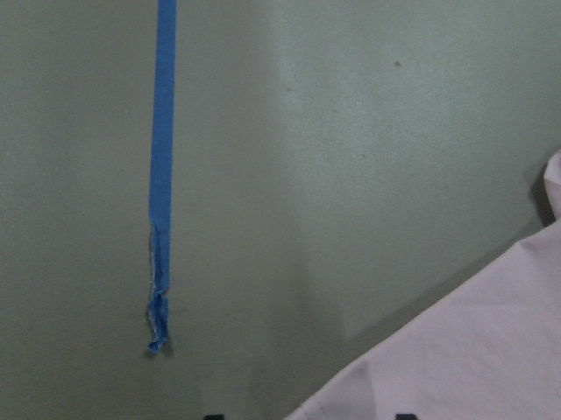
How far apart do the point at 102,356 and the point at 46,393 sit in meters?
0.025

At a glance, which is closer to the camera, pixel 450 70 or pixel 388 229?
pixel 388 229

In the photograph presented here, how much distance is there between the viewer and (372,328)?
0.590 feet

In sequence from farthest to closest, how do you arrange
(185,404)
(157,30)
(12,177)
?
1. (157,30)
2. (12,177)
3. (185,404)

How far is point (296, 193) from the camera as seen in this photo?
194 millimetres

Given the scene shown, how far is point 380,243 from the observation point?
0.190m

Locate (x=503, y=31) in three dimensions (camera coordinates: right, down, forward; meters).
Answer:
(0.125, -0.102, 0.228)

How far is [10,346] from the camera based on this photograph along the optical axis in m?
0.168

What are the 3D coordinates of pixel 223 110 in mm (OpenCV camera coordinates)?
(-29, -51, 203)

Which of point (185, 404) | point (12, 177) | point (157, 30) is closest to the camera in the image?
point (185, 404)

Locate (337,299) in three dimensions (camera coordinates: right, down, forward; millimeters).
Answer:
(25, 39, 182)

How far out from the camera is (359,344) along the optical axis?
17.8cm

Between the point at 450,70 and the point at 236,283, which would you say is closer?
the point at 236,283

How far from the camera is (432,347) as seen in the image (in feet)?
0.586

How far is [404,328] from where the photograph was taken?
0.180 m

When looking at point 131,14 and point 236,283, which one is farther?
point 131,14

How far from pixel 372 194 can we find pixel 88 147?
0.450ft

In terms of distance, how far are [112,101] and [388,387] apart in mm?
184

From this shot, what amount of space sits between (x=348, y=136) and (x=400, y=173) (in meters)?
0.032

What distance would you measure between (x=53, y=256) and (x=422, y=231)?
0.552 feet

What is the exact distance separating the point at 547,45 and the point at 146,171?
0.750 ft

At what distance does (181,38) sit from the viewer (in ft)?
0.699

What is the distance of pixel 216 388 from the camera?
0.169 metres
